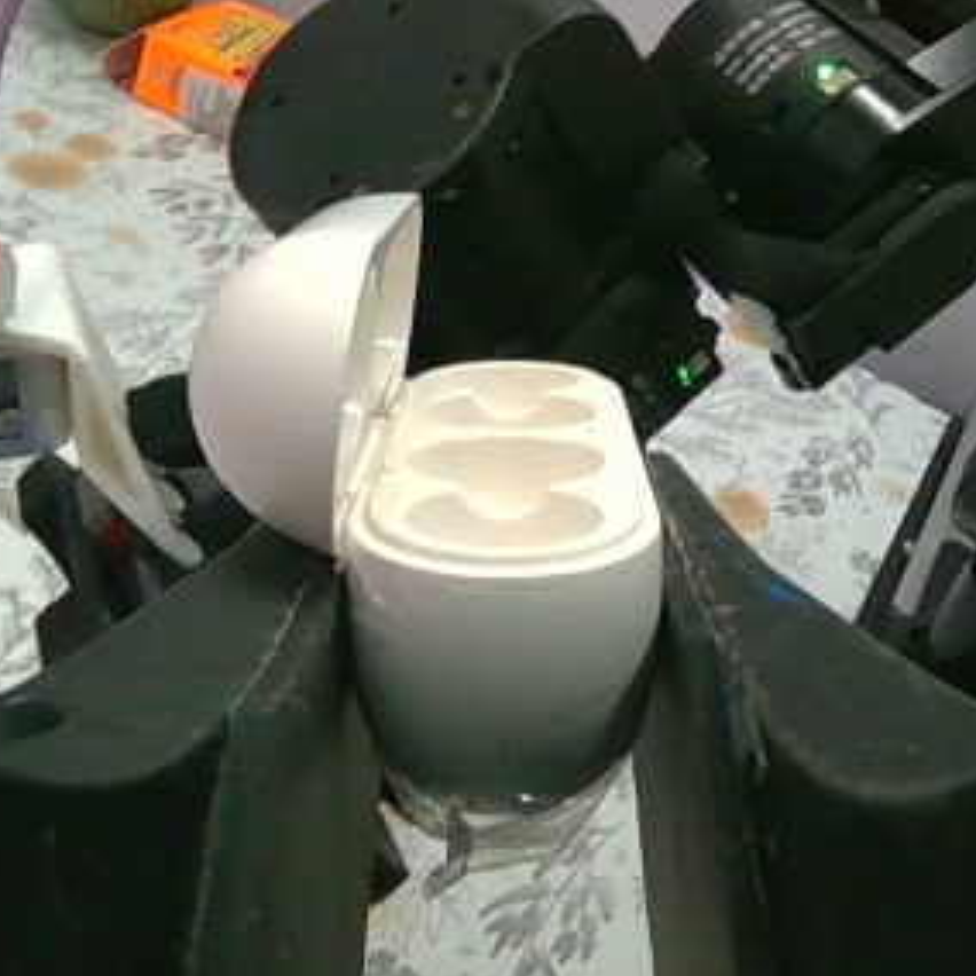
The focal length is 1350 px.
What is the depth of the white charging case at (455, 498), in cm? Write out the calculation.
Actual span ≈ 5.2 cm
Endpoints: (299, 229), (609, 764)
Apparent span = √((609 − 299)² + (764 − 229)²) = 618 px
Depth = focal length × actual span / apparent span = 1350 × 5.2 / 618 = 11.4 cm
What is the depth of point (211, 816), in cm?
6.2
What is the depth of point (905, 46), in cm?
28.1
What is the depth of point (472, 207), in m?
0.226
